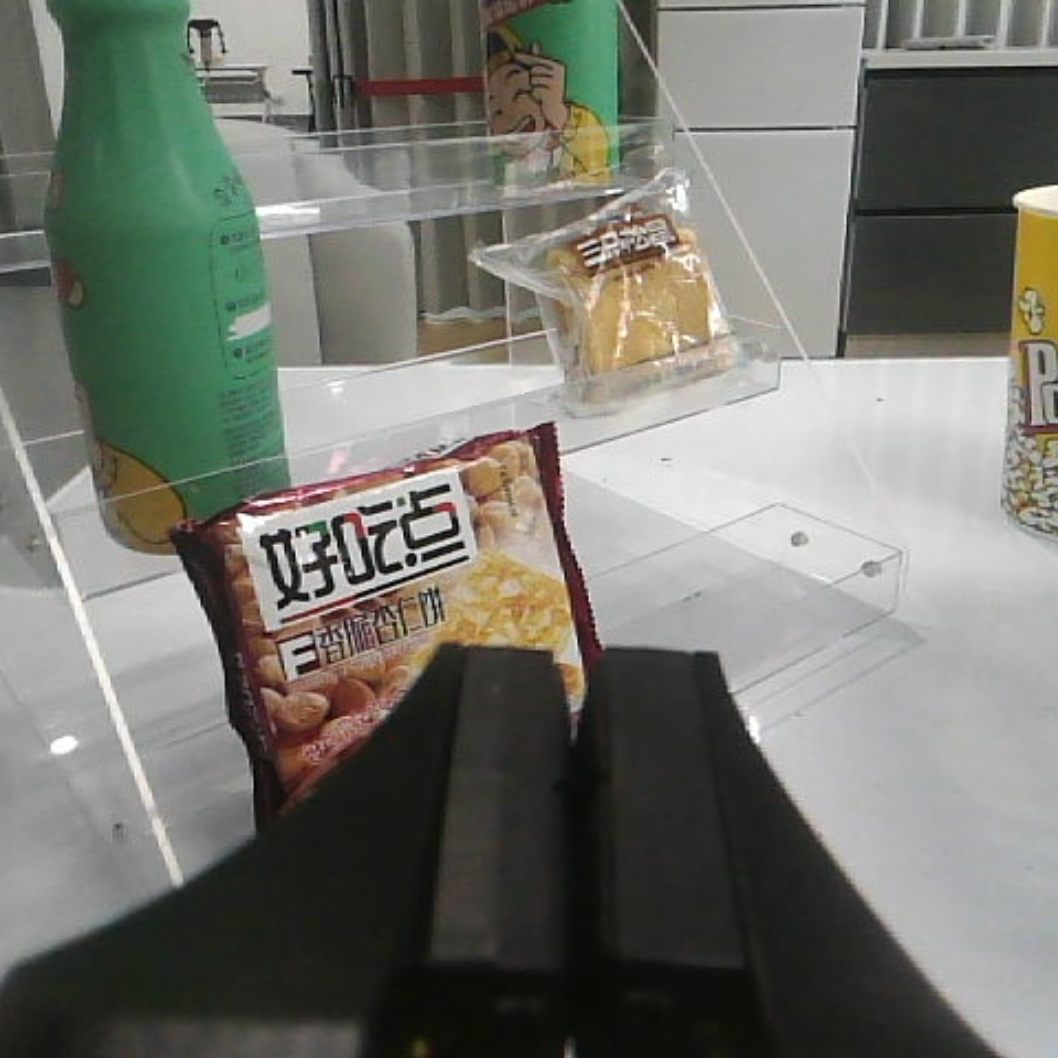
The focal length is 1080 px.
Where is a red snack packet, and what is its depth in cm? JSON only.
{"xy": [336, 585], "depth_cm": 34.9}
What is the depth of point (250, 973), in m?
0.07
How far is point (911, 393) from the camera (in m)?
0.83
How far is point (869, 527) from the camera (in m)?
0.62
